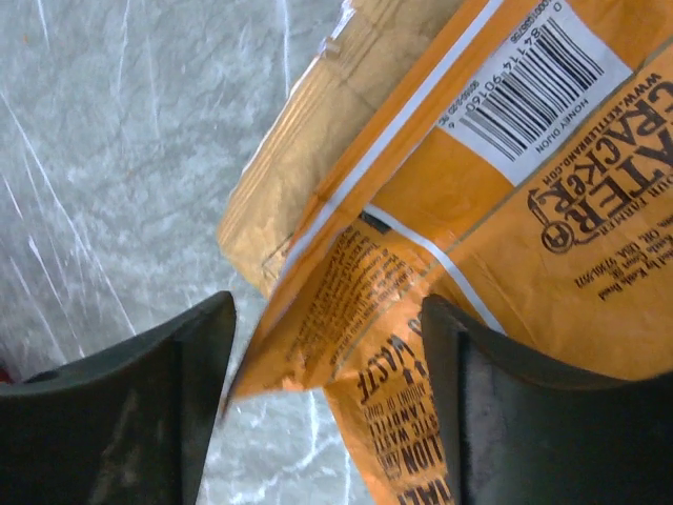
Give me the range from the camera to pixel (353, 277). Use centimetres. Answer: Pixel (353, 277) sits about 14.6 cm away.
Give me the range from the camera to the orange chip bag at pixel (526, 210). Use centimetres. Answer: The orange chip bag at pixel (526, 210) sits about 11.7 cm away.
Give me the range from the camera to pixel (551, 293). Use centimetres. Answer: Pixel (551, 293) sits about 11.7 cm away.
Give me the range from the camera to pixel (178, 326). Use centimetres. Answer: Pixel (178, 326) sits about 10.6 cm away.
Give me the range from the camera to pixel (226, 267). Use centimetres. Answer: Pixel (226, 267) sits about 20.7 cm away.
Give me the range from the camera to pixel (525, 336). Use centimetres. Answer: Pixel (525, 336) sits about 12.3 cm away.
